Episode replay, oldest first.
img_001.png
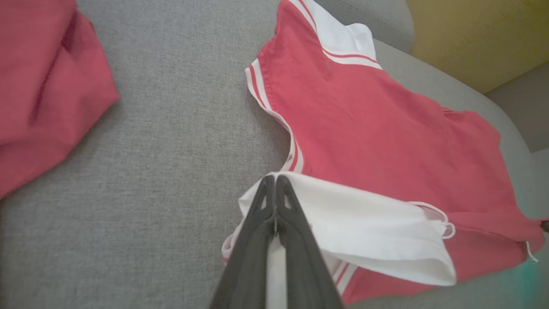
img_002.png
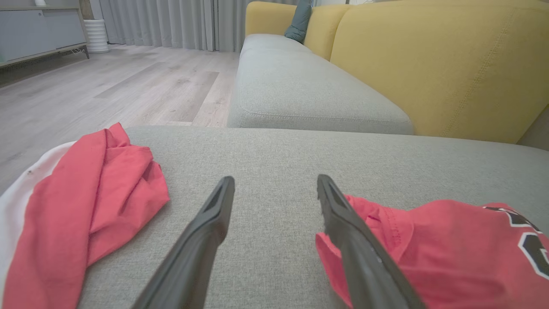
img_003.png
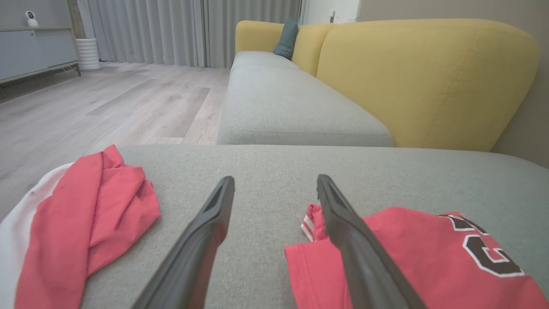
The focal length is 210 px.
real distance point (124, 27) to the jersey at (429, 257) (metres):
4.247
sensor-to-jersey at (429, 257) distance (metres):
0.181
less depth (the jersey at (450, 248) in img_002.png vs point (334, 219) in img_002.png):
point (334, 219) in img_002.png
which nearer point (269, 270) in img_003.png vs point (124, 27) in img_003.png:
point (269, 270) in img_003.png
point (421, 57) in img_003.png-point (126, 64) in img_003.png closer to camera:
point (421, 57) in img_003.png
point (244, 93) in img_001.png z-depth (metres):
0.179
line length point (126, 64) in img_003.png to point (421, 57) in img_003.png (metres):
3.816
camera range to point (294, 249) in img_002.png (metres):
0.190
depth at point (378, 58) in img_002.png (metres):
0.897
